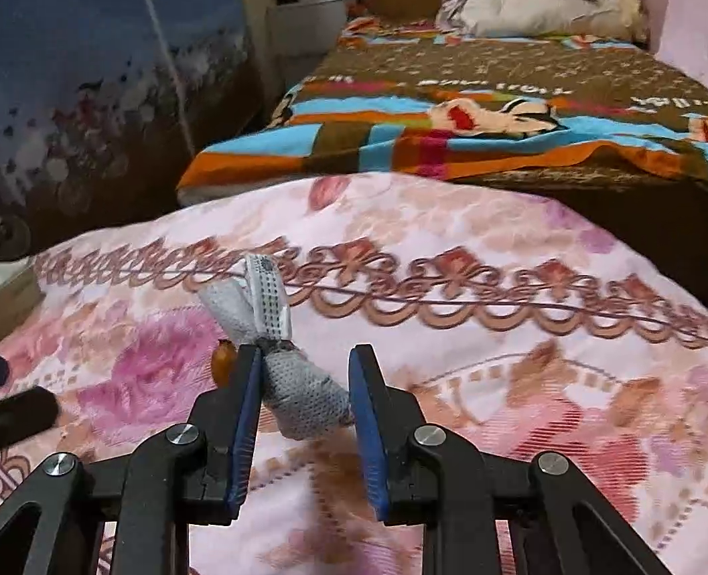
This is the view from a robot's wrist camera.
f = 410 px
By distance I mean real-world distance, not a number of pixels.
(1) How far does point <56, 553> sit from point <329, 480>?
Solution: 0.101 meters.
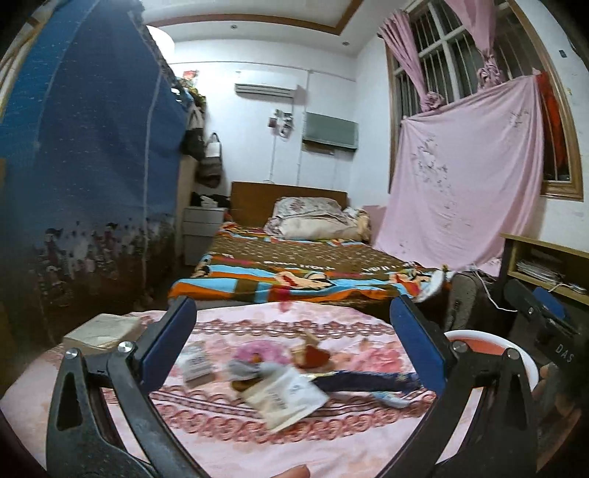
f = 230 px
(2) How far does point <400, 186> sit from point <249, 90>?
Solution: 2.138 meters.
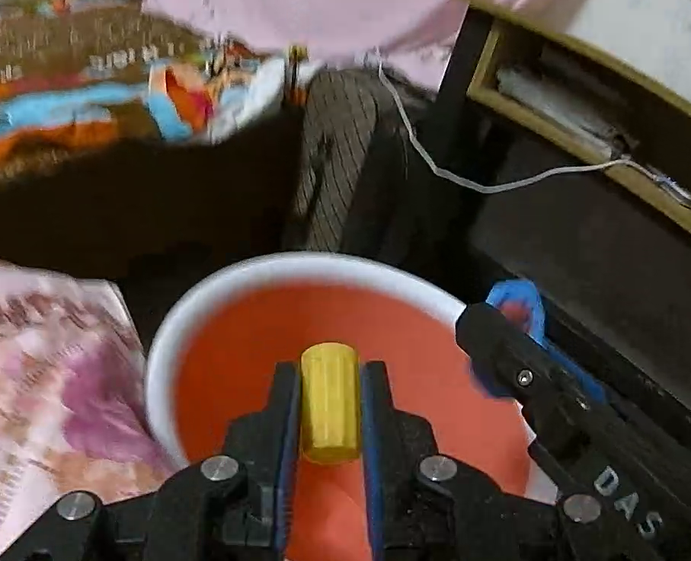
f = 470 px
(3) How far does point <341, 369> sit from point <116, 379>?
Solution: 0.148 meters.
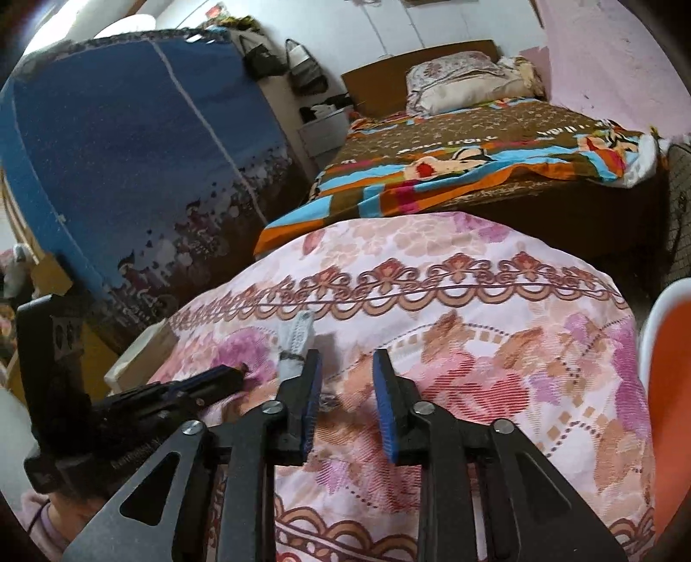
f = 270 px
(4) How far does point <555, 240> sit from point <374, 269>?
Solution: 0.532 meters.
